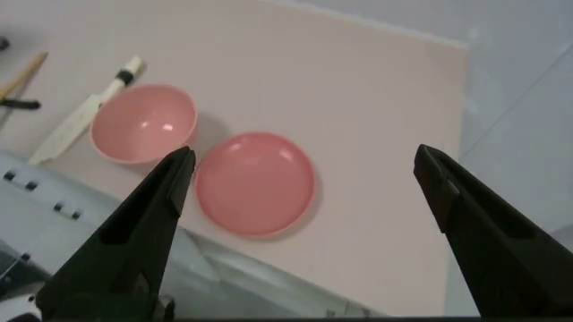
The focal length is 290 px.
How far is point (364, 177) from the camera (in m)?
0.439
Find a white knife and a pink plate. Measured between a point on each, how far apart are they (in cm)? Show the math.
White knife: pixel (85, 113), depth: about 50.2 cm
Pink plate: pixel (255, 182), depth: about 43.7 cm
Offset across the image: about 32.4 cm
Depth offset = 50.2 - 43.7 = 6.5 cm
Straight-line distance = sqrt(offset across the image^2 + depth offset^2) = sqrt(32.4^2 + 6.5^2) = 33.0 cm
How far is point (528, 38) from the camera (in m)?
0.584
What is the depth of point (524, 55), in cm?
61.3
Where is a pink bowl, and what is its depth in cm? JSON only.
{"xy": [144, 122], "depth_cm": 47.3}
